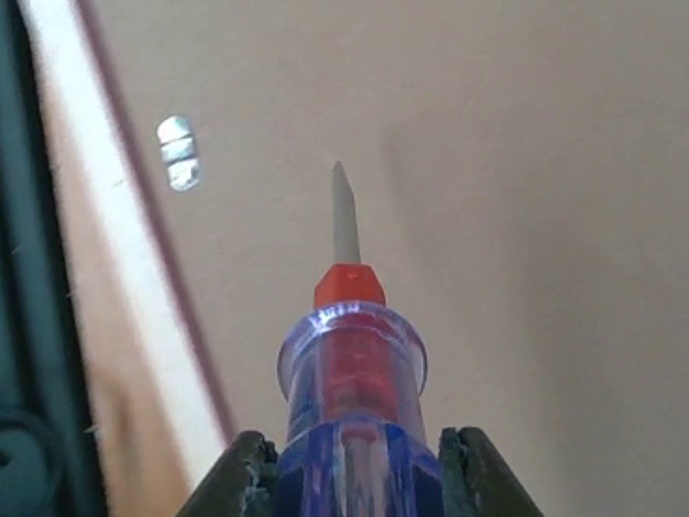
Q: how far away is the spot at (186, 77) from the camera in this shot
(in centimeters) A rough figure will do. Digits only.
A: 25
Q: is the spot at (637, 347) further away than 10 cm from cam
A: yes
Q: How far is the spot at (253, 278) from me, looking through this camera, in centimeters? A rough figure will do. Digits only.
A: 26
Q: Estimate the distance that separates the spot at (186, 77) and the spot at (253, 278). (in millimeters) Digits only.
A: 73
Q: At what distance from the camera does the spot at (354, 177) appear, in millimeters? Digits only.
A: 251
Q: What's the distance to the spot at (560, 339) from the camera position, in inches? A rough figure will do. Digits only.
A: 10
